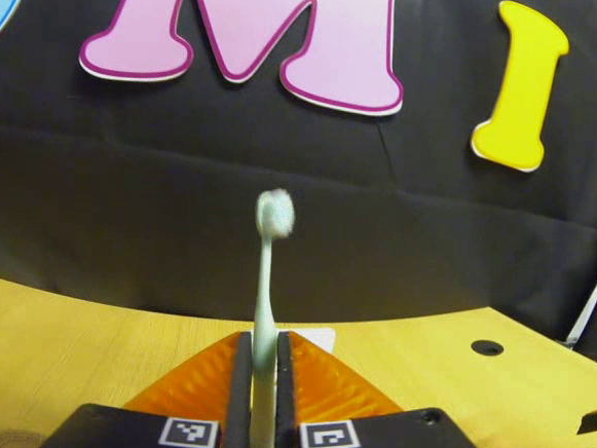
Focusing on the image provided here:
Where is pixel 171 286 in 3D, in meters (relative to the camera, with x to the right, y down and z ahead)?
(-0.153, 0.090, 0.375)

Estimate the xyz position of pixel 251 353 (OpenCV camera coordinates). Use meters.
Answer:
(-0.018, 0.060, 0.123)

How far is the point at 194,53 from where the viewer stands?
27.4 cm

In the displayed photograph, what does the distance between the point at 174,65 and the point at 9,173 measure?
243 mm

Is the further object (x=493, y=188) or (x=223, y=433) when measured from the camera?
(x=493, y=188)

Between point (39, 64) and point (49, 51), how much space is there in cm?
1.9

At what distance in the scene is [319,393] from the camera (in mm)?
95

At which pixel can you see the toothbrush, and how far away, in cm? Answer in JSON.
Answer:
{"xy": [264, 295], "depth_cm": 14.8}

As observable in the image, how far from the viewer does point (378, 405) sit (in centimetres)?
8.6

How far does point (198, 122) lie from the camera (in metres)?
0.30

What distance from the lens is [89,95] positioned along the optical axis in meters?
0.26

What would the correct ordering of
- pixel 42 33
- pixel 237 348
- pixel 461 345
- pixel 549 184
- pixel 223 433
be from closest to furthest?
pixel 223 433, pixel 237 348, pixel 42 33, pixel 461 345, pixel 549 184

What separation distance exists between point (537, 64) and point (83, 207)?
69.3 centimetres

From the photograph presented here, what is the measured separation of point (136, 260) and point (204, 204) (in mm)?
117

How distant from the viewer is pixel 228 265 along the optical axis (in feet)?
1.24

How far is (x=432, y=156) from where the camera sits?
0.37m

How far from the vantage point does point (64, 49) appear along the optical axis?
0.754 ft

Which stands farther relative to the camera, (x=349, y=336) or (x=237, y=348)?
(x=349, y=336)
